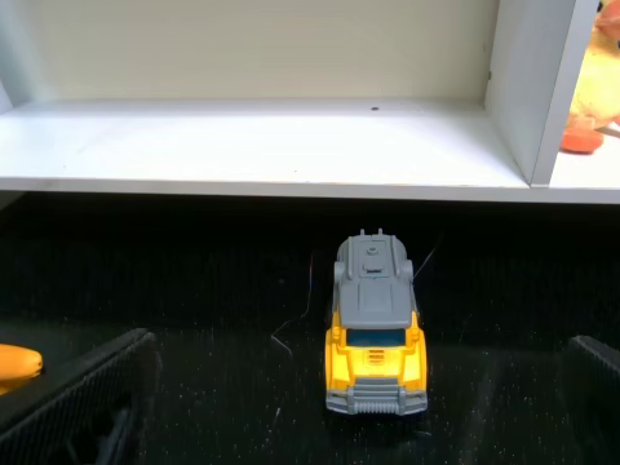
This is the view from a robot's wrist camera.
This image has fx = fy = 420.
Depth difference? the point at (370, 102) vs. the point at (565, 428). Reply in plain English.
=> Just about 209 millimeters.
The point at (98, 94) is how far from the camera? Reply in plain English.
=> Looks like 503 millimeters.
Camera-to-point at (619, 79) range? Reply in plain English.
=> 321 millimeters from the camera.
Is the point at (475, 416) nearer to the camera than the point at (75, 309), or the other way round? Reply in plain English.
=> The point at (475, 416) is closer.
